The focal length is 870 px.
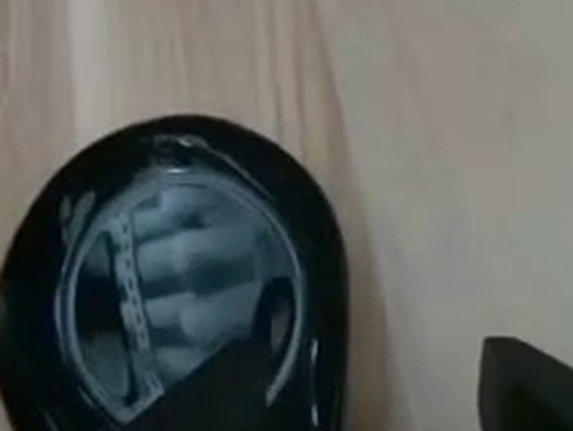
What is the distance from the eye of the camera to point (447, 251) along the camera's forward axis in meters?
0.13

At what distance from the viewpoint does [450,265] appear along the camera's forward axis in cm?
12.6

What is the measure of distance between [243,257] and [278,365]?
0.02m

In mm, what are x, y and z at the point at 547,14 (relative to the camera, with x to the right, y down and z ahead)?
(42, -32, 141)

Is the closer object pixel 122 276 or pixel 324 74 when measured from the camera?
pixel 122 276

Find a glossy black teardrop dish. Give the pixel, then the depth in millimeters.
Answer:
(160, 292), 118 millimeters

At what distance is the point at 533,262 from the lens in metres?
0.12

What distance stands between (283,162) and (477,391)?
42 mm

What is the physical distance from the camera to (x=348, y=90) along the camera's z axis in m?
0.14

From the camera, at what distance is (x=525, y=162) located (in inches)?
5.15

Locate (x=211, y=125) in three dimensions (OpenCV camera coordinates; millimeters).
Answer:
(-11, -13, 129)

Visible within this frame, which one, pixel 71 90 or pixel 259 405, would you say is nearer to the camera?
pixel 259 405

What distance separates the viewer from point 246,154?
0.413 feet

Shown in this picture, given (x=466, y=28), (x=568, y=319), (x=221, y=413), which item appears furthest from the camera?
(x=466, y=28)

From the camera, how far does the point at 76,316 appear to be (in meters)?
0.12

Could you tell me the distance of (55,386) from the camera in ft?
0.38

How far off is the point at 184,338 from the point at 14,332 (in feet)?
0.08

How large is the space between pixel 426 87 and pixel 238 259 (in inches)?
1.75
